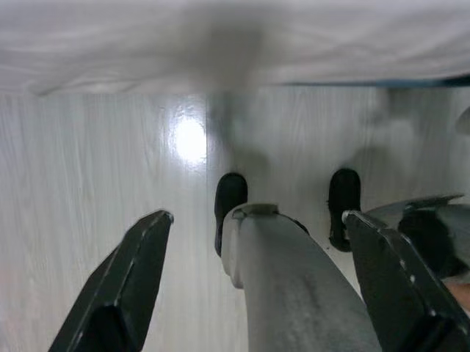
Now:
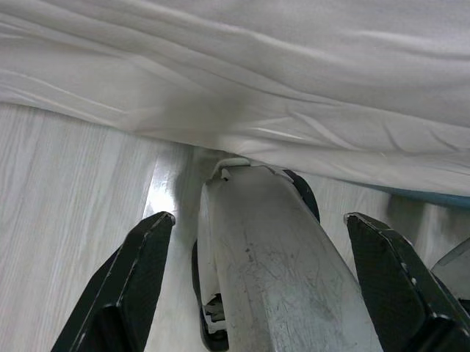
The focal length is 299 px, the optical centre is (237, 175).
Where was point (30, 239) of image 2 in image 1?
[23, 188]
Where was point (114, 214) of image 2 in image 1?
[80, 157]
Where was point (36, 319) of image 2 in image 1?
[49, 242]
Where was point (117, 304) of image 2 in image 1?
on the gripper
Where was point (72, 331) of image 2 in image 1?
on the gripper
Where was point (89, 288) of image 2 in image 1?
on the gripper
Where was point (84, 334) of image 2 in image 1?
on the gripper
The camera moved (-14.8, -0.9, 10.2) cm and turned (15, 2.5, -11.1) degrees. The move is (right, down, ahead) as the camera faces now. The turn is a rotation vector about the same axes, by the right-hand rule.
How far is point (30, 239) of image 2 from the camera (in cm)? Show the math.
In image 1: (23, 188)
Lens distortion: small
With the camera's turn undone = (23, 188) rotated by (-15, -2.5, 11.1) degrees = (-10, 224)
Shift in x = -10 − 30 = -40 px
Pixels from centre = -10 − 237 = -247 px
Depth = (focal length × move right − pixels from centre × move ahead) / shift = (299 × (-14.8) − (-247) × 10.2) / (-40) = (-4425.2 − (-2519.4)) / (-40) = -1905.8 / (-40) = 47.6 cm
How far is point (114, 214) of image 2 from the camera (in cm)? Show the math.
In image 1: (80, 157)
Lens distortion: small
With the camera's turn undone = (80, 157) rotated by (-15, -2.5, 11.1) degrees = (61, 204)
Shift in x = 61 − 114 = -53 px
Pixels from centre = 61 − 237 = -176 px
Depth = (focal length × move right − pixels from centre × move ahead) / shift = (299 × (-14.8) − (-176) × 10.2) / (-53) = (-4425.2 − (-1795.2)) / (-53) = -2630 / (-53) = 49.6 cm
